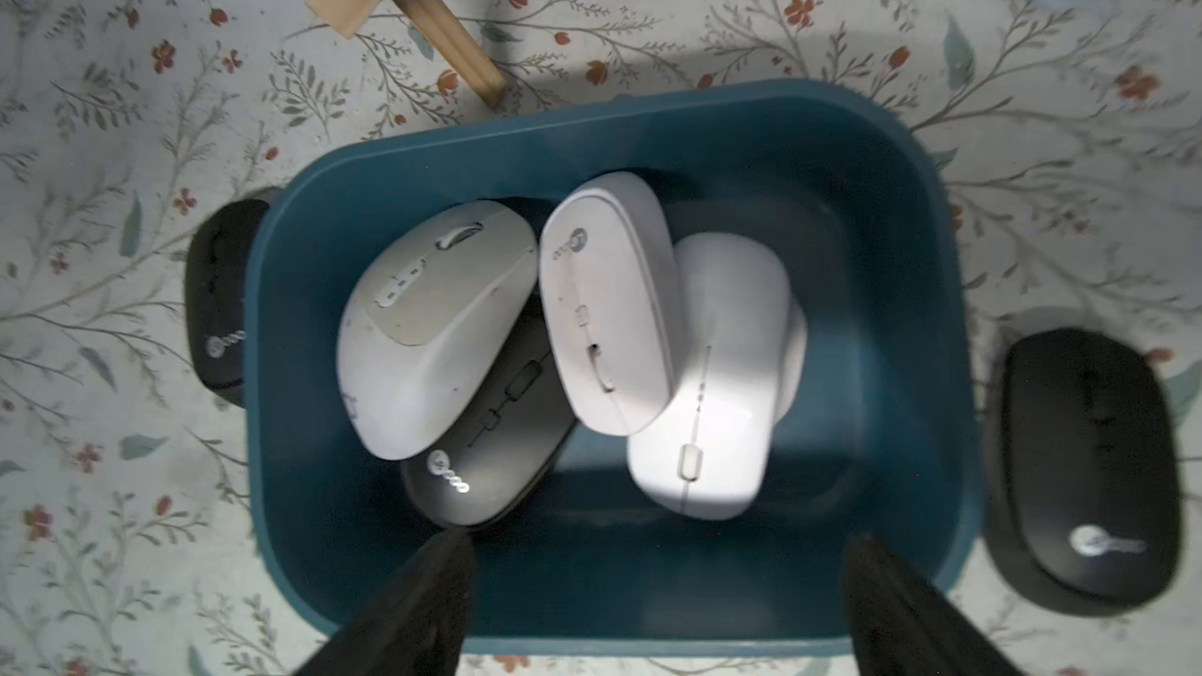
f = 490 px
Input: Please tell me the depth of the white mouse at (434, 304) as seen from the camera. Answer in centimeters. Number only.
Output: 18.5
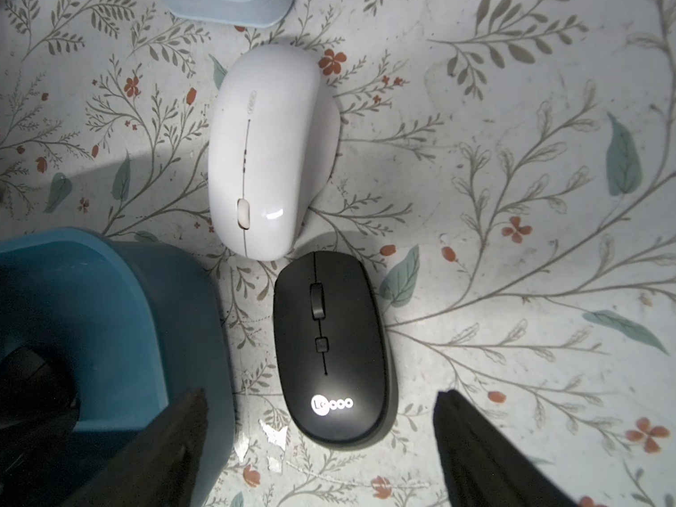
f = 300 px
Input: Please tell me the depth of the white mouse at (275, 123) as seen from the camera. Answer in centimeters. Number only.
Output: 14.8
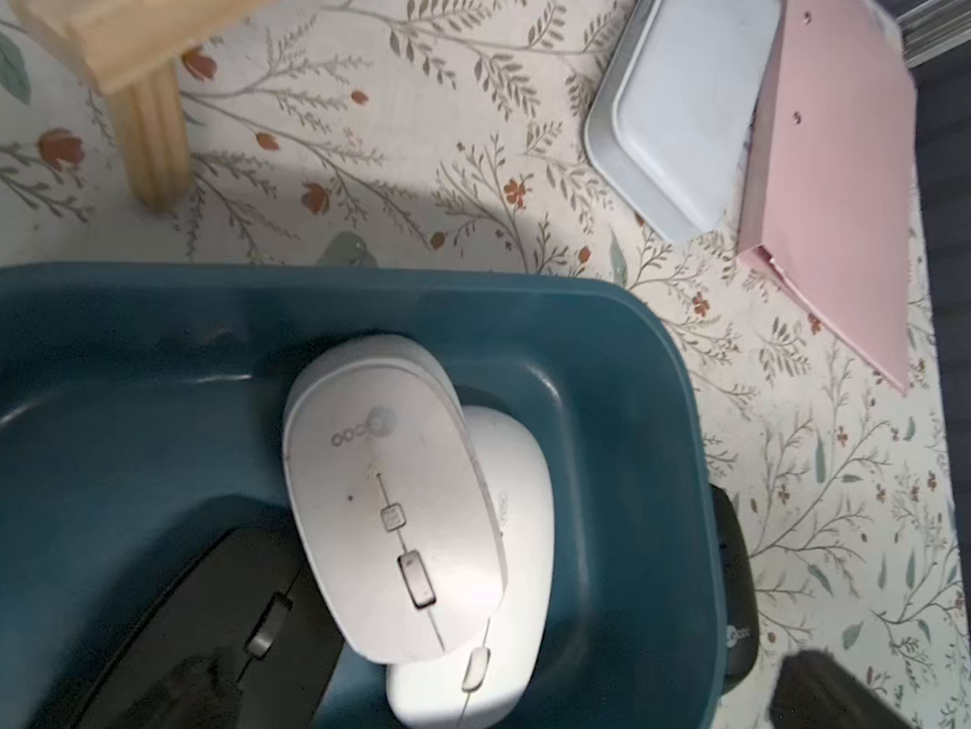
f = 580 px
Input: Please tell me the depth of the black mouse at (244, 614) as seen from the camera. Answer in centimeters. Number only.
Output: 16.4
